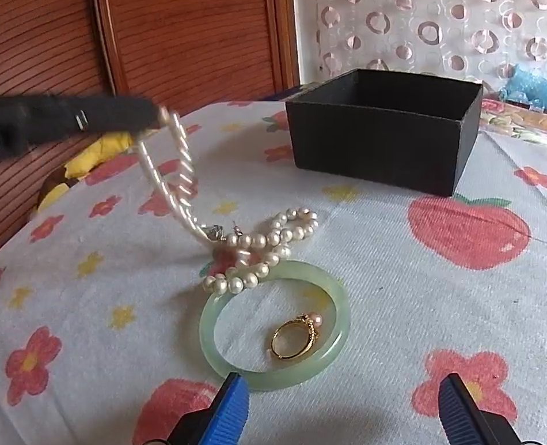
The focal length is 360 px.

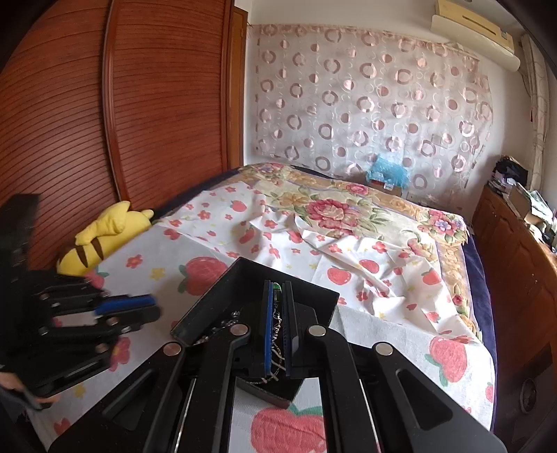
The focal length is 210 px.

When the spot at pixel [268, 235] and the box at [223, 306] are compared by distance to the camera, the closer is the box at [223, 306].
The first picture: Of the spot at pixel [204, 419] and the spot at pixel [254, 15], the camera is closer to the spot at pixel [204, 419].
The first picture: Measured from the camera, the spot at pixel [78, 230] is 287 mm away.
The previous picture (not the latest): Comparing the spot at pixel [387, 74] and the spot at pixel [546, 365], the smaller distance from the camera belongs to the spot at pixel [546, 365].
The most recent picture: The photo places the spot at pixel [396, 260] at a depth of 715 mm.
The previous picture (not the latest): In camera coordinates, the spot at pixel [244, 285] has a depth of 179 mm.
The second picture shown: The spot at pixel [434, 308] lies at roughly 454 mm from the camera.
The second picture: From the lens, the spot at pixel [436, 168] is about 1414 mm away.
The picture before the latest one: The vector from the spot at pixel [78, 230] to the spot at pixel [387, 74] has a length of 317 mm.
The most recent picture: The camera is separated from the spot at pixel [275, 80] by 1671 mm.
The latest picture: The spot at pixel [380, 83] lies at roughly 1299 mm from the camera.
